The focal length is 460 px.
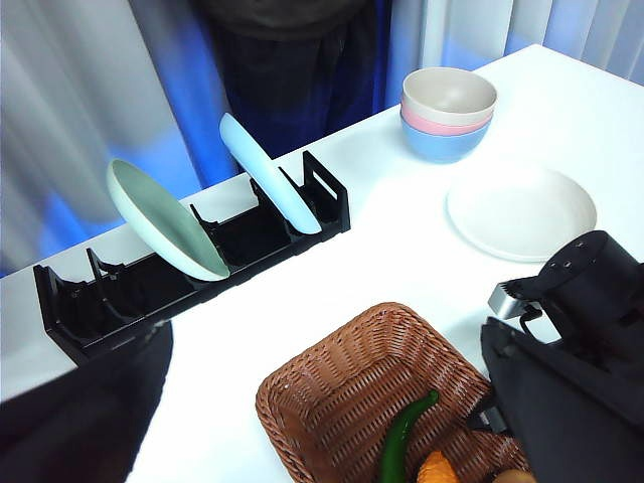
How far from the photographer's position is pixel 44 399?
0.283 ft

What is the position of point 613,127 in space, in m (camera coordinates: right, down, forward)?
(0.505, -0.205, 0.817)

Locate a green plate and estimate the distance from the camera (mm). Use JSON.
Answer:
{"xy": [166, 222], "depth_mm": 560}

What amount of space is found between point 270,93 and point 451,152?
32.0 centimetres

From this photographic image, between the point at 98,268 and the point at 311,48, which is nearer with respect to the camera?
the point at 98,268

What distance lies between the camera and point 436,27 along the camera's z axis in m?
0.878

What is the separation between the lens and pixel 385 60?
952 millimetres

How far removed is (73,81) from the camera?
0.604 meters

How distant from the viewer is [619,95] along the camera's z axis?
2.916 feet

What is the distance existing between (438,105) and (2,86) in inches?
25.35

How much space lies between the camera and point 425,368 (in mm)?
502

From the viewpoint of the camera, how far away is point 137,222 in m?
0.496

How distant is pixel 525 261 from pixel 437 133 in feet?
0.792

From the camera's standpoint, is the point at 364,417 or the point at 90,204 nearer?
the point at 364,417

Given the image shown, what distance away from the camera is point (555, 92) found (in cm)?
91.1

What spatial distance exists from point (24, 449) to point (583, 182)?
799 mm

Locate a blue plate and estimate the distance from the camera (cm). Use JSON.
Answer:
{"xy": [267, 171], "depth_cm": 53.7}

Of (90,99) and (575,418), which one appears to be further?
(90,99)

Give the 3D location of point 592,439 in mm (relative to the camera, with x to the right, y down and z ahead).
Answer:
(50, 38, 87)
